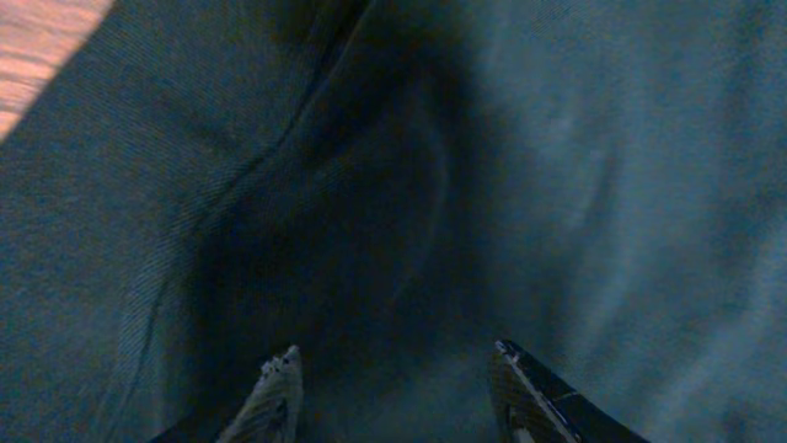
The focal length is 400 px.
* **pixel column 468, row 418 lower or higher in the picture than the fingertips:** lower
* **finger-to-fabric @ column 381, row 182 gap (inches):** 2.2
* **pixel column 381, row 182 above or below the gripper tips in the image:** above
